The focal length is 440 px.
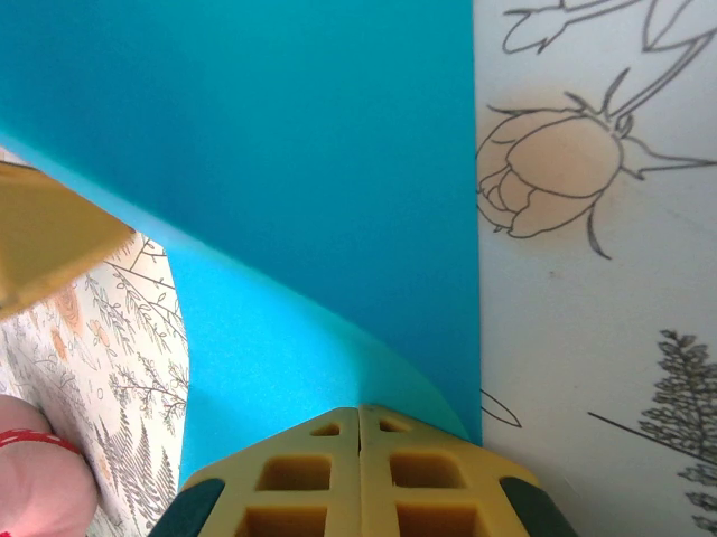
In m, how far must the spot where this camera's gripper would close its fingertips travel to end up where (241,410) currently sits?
0.05

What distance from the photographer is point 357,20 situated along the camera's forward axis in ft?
0.21

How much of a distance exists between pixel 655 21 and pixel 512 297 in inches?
1.42

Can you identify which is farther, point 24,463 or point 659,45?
point 24,463

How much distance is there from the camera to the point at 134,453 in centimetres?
21.6

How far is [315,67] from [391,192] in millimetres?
24

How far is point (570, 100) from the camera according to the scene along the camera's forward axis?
0.170 ft

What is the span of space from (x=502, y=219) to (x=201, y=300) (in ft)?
0.30

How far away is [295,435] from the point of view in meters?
0.08

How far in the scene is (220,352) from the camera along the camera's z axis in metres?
0.12

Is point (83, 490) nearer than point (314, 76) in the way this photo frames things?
No

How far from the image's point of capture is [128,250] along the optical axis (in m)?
0.15

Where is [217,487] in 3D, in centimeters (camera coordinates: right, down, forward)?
(-2.0, 3.1, 6.2)

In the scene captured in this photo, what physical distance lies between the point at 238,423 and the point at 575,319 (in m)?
0.10

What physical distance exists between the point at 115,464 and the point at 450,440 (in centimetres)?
24.6

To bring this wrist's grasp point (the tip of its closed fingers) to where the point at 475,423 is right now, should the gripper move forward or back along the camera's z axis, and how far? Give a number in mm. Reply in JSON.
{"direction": "back", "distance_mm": 19}

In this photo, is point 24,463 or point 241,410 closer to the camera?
point 241,410

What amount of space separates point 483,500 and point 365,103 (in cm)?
5.9

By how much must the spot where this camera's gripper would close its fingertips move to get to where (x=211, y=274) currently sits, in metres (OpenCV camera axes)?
(-0.039, -0.032, 0.022)

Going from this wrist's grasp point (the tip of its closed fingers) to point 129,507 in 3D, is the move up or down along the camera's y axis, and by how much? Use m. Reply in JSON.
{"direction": "down", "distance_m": 0.107}

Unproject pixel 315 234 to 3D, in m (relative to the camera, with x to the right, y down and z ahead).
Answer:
(-0.008, -0.006, 0.082)

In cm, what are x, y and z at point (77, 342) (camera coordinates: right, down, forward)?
(-14.6, 3.9, 22.7)

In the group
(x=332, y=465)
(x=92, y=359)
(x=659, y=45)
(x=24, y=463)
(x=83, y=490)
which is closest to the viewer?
(x=659, y=45)

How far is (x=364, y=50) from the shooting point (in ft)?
0.21

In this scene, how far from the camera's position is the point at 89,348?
215 mm

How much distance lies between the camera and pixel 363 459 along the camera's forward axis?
0.227ft

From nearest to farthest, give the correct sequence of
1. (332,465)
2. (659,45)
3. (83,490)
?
(659,45) < (332,465) < (83,490)
